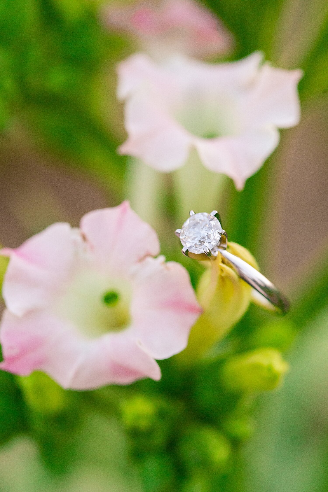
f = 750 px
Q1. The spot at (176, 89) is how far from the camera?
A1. That's 14 cm.

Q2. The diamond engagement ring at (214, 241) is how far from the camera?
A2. That's 11 cm.

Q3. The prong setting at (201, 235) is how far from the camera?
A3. That's 12 cm.

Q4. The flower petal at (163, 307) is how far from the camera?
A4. That's 11 cm.

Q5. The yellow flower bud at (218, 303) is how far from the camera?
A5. That's 12 cm.

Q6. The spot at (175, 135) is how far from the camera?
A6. That's 13 cm.

